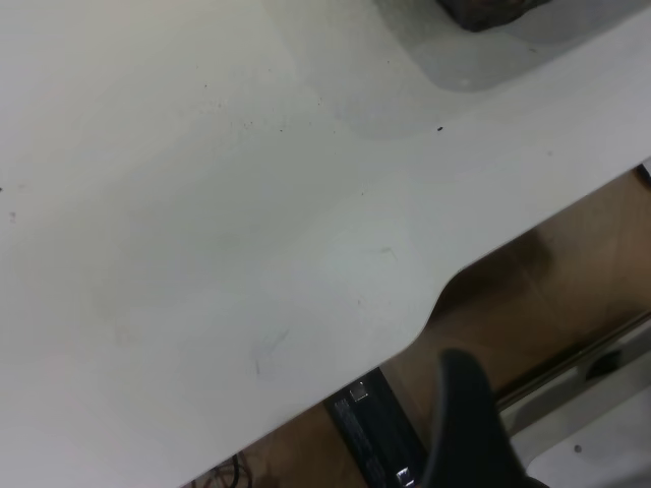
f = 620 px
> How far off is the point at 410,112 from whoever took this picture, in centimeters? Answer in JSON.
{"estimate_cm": 42.3}
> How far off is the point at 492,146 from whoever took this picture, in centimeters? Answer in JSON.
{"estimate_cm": 41.7}
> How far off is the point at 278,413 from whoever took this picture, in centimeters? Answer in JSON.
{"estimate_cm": 38.7}
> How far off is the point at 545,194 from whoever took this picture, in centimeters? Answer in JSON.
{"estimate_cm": 41.0}
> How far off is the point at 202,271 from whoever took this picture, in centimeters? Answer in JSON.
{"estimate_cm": 40.5}
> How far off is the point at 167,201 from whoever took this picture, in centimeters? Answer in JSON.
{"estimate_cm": 41.6}
